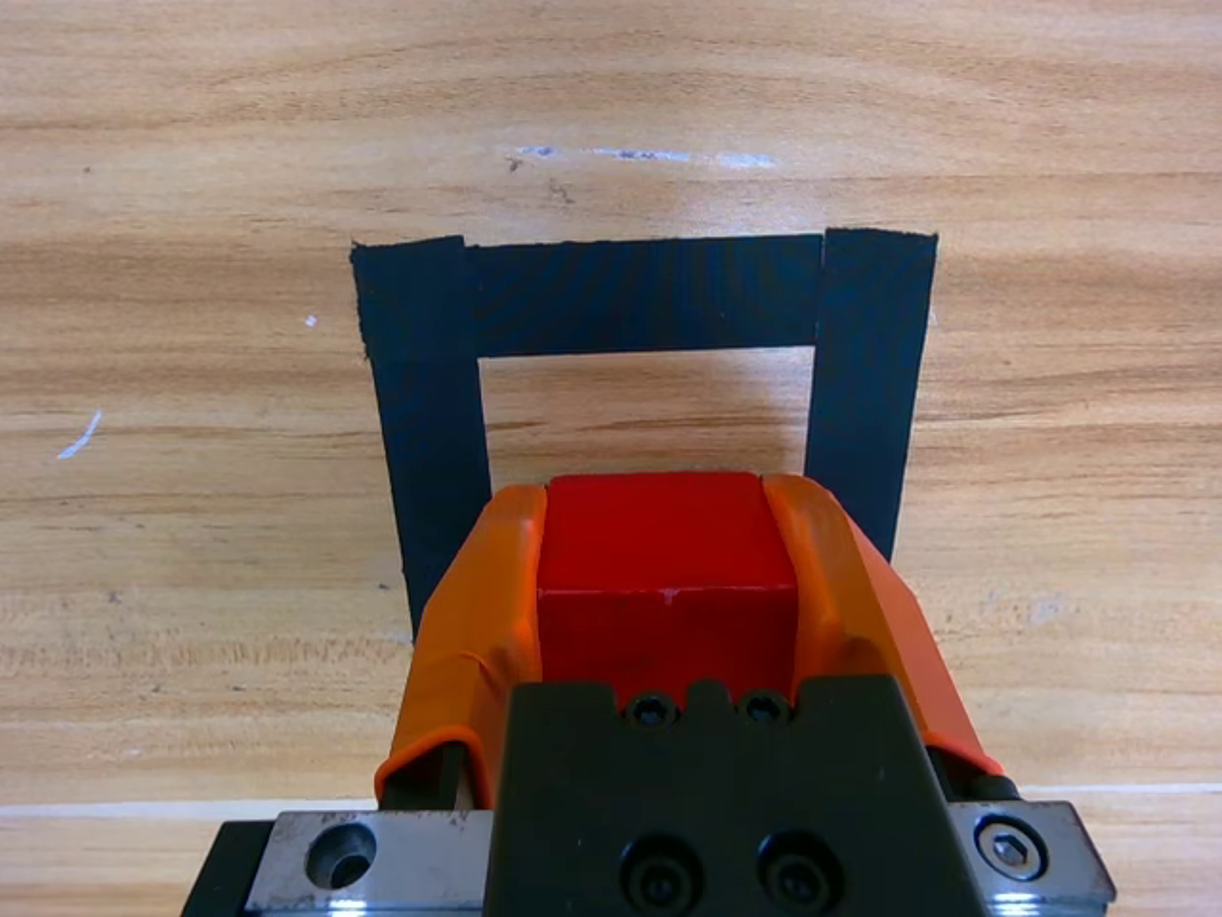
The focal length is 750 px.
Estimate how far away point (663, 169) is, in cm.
12.6
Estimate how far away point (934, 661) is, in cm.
9.5
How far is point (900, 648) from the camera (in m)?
0.093
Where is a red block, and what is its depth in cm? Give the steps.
Location: (669, 587)
Edges: (540, 592), (795, 584)
Size in the image = √((795 - 540)² + (592 - 584)²) = 255 px
Real size ≈ 3.8 cm
Distance from the camera = focal length × real size / size in the image = 750 × 3.8 / 255 = 11.2 cm
